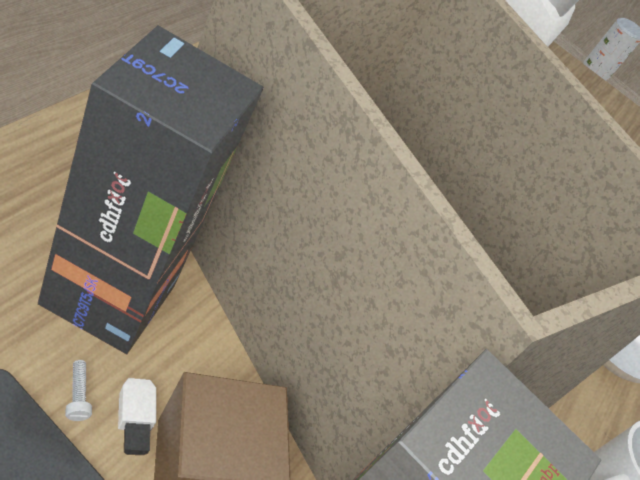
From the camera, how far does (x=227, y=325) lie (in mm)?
572

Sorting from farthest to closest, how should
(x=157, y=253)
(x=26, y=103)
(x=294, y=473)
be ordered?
1. (x=26, y=103)
2. (x=294, y=473)
3. (x=157, y=253)

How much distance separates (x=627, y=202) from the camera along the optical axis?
1.695 ft

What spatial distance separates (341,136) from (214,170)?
7.2cm

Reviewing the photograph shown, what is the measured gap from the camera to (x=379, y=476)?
324 mm

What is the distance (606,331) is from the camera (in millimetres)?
447

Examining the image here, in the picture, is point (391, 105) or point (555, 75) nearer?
point (555, 75)

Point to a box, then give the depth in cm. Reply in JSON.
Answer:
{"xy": [142, 183], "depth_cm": 41.9}

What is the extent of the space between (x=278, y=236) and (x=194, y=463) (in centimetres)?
15.1

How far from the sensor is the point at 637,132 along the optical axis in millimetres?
1013

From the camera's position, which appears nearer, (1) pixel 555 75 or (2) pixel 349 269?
(2) pixel 349 269

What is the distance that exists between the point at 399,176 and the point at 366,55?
0.250m

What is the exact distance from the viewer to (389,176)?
16.25 inches

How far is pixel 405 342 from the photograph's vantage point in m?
0.427

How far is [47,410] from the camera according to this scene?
0.480 meters

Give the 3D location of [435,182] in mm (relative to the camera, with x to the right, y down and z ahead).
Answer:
(95, -47, 649)

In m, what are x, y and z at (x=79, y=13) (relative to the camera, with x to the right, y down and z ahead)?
(-0.639, -0.602, 2.100)

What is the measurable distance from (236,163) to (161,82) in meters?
0.127
